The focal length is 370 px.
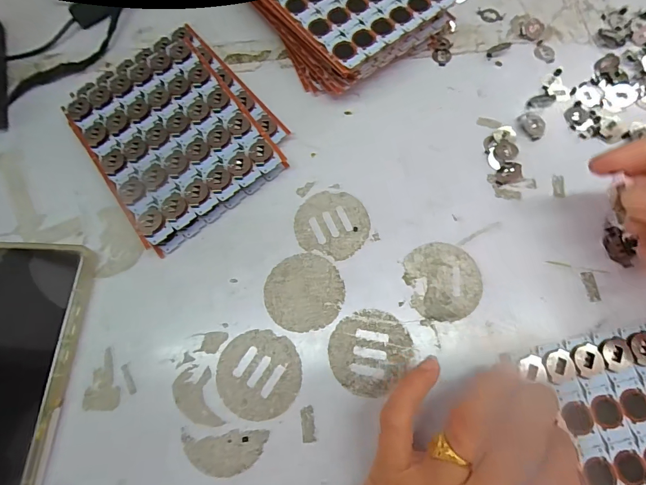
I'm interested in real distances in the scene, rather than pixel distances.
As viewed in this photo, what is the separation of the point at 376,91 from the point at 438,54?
0.068m

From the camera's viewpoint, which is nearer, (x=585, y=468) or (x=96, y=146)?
(x=585, y=468)

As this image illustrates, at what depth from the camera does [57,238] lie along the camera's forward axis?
274 millimetres

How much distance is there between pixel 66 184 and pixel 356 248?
0.240m

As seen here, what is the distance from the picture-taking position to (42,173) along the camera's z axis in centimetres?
30.2

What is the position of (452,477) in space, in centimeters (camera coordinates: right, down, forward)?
(6.1, 11.1, 17.4)

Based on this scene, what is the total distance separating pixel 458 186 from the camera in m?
0.278

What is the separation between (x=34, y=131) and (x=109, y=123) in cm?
8.4

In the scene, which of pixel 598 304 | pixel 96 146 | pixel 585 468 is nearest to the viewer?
pixel 585 468

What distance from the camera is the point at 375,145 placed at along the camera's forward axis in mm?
294

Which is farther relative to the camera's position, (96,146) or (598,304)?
(96,146)

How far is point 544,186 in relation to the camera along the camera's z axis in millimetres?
274

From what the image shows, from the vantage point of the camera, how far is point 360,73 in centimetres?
28.4

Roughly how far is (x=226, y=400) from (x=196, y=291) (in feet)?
0.249

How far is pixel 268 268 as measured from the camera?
10.37 inches

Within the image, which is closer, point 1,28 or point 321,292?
point 321,292

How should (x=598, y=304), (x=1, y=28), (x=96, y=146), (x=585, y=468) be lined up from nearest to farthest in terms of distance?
(x=585, y=468) → (x=598, y=304) → (x=96, y=146) → (x=1, y=28)

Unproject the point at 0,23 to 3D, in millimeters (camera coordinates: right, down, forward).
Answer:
(-300, -203, 343)

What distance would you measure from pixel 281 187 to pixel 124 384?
6.77 inches

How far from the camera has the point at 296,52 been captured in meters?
0.309

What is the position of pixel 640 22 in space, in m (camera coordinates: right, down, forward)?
(0.272, -0.188, 0.316)

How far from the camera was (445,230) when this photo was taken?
26.6 centimetres

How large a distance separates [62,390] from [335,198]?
221mm
